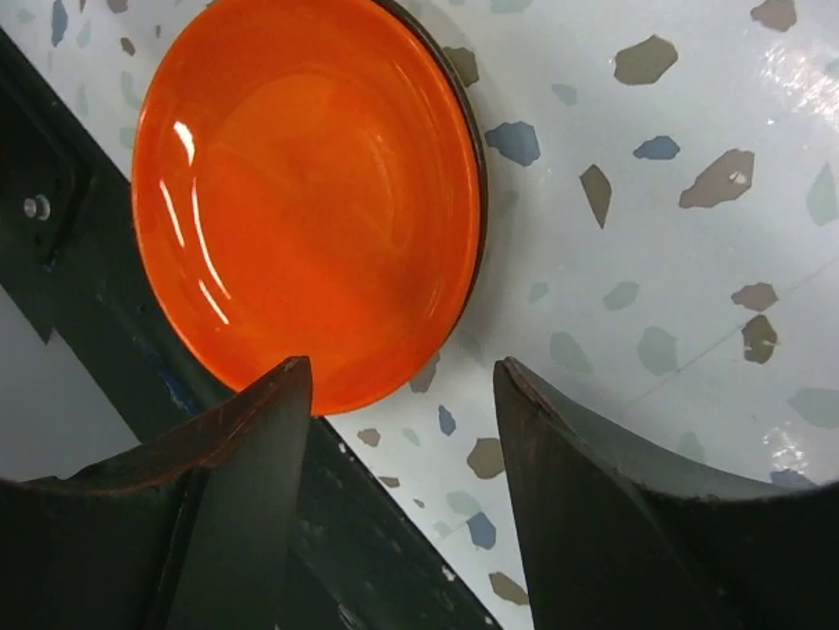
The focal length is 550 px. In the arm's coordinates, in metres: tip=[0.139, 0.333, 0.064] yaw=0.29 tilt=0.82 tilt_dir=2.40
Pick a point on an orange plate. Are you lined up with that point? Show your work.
Orange plate: at (306, 178)
Spot straight below the gripper: (444, 345)
Error right in the image ≈ -0.061 m
Error up in the image ≈ 0.052 m
Image right, in the arm's axes = (cos(yaw), sin(yaw)) = (cos(0.29), sin(0.29)) = (0.958, 0.286)
Image up, in the arm's axes = (-sin(yaw), cos(yaw)) = (-0.286, 0.958)
Move = error right × image right + error up × image up = -0.061 × (0.958, 0.286) + 0.052 × (-0.286, 0.958) = (-0.073, 0.032) m
Goal = tip + move = (0.139, 0.333) + (-0.073, 0.032) = (0.066, 0.365) m
Length of the move = √((-0.073)² + 0.032²) = 0.080 m
Lined up (within 0.02 m)? 0.080 ≥ 0.02, so no
